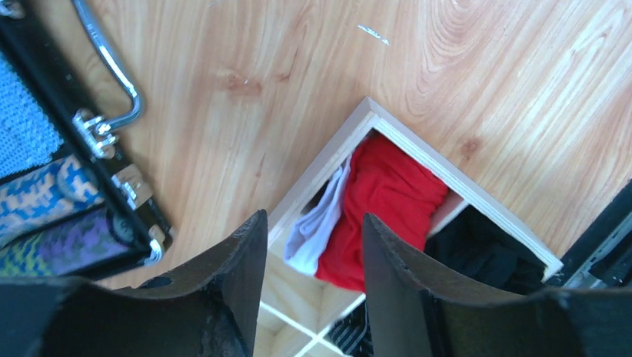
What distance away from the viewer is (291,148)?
25.0 centimetres

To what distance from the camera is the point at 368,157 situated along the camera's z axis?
0.205m

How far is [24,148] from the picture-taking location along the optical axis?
0.779 feet

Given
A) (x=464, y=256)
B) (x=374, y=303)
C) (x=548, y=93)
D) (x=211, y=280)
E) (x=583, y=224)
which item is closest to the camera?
(x=211, y=280)

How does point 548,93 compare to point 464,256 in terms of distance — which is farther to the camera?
point 548,93

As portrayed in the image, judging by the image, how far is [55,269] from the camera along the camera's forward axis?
25.4 centimetres

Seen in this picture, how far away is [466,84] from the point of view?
221 mm

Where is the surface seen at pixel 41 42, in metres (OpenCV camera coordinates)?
(-0.180, -0.090, 0.218)

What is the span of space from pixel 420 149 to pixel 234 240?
0.402ft

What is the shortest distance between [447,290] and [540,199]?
22.7cm

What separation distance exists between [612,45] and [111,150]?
0.339m

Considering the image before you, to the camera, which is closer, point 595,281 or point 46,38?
point 46,38

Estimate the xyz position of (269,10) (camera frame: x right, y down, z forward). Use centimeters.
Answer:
(-3.0, -10.9, 21.6)

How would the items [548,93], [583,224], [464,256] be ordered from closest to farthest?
[464,256] → [548,93] → [583,224]

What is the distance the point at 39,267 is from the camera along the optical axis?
25.4cm

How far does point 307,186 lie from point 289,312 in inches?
4.14

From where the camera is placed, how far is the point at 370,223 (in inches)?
5.06

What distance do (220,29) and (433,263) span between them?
205 mm

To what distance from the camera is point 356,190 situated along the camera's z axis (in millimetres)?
189

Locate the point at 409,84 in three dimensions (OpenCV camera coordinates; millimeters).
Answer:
(63, -64, 225)

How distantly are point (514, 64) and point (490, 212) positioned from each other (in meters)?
0.100

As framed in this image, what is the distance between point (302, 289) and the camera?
27.3cm

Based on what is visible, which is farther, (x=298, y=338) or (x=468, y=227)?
(x=298, y=338)
